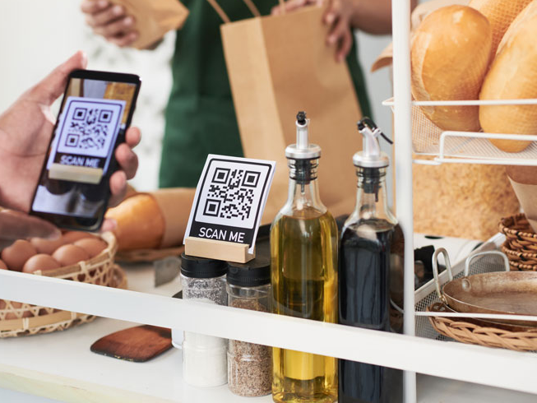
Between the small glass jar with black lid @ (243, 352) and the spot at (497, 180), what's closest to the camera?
The small glass jar with black lid @ (243, 352)
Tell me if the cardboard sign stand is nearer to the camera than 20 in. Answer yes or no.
No
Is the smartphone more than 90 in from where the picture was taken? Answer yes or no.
No
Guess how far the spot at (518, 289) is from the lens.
40.9 in
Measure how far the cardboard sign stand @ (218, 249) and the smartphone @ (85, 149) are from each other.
6.7 in
